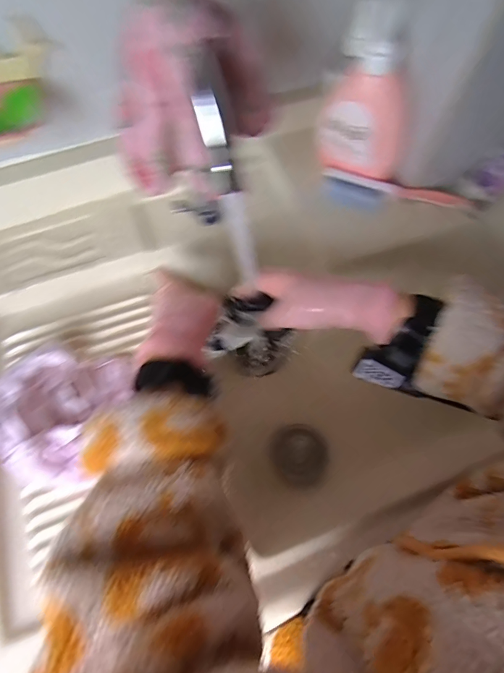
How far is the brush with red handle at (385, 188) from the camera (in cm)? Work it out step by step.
Endpoints: (323, 176), (473, 206)
Actual size ≈ 20.2 cm
Apparent size = √((473 − 323)² + (206 − 176)²) = 153 px
Focal length ≈ 400 px
Depth = focal length × actual size / apparent size = 400 × 20.2 / 153 = 52.8 cm
